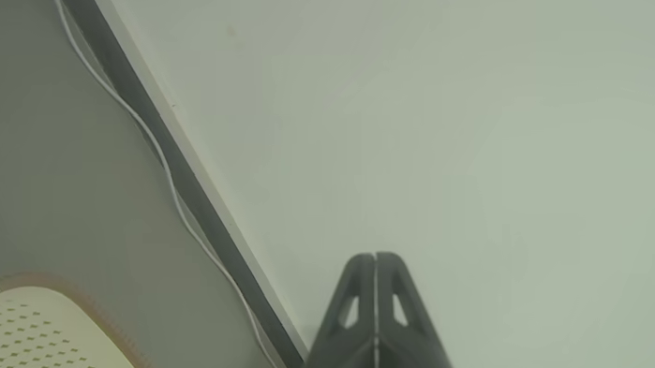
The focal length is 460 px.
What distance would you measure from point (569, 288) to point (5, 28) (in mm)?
864

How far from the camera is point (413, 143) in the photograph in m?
0.665

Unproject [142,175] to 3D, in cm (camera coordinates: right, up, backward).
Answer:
(-27.8, 1.1, -74.1)

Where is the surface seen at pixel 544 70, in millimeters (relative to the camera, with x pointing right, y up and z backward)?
(278, 146, -572)

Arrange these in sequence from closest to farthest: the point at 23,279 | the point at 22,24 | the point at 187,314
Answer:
1. the point at 23,279
2. the point at 22,24
3. the point at 187,314

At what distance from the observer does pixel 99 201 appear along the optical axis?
2.143ft

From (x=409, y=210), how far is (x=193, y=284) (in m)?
0.374

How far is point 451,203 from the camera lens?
0.692 metres

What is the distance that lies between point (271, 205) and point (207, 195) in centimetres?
10.5

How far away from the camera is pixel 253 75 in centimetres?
68.7

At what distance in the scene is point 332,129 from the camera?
0.691 m

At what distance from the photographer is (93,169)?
65.9 cm

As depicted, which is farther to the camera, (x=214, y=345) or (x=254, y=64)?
(x=214, y=345)

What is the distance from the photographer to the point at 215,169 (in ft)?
2.548

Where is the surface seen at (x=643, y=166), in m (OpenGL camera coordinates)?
(0.434, 0.028, -0.584)

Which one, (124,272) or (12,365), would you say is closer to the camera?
(12,365)

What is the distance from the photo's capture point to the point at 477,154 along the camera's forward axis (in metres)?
0.646

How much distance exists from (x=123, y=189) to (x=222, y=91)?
0.201 m

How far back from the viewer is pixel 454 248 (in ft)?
2.384

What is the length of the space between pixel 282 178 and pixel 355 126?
0.153 m

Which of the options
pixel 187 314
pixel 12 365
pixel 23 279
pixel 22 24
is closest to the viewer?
pixel 23 279

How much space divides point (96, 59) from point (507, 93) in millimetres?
585

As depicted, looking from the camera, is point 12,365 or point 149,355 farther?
point 149,355
